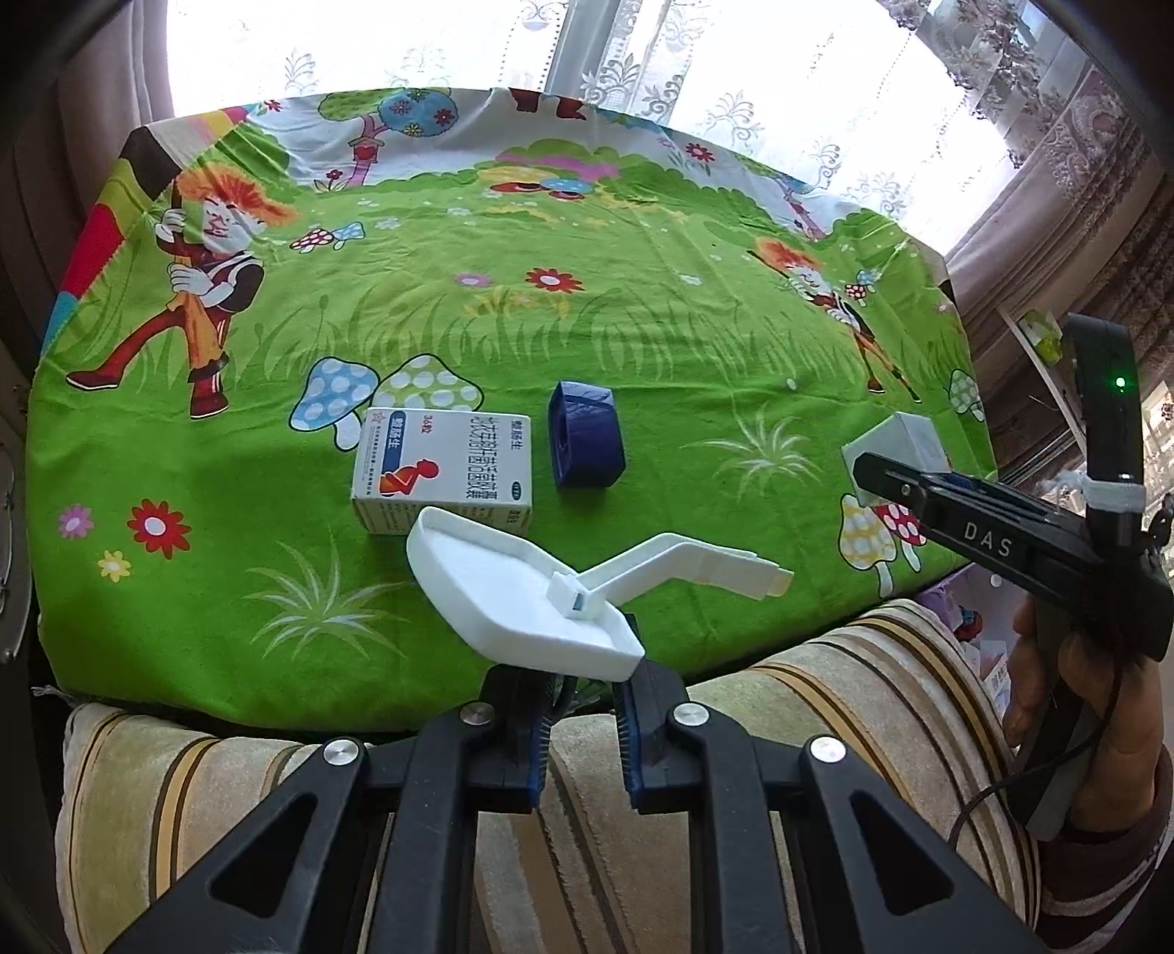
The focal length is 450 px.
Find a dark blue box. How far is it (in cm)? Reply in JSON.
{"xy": [585, 445], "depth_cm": 20.3}
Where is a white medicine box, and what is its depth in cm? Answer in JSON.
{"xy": [441, 470], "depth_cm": 16.1}
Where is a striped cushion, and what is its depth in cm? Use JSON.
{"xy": [808, 705], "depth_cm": 14.6}
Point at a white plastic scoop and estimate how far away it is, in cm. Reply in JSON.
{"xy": [514, 591], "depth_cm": 8.8}
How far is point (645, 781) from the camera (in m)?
0.063
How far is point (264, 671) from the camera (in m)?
0.143
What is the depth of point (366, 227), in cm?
28.3
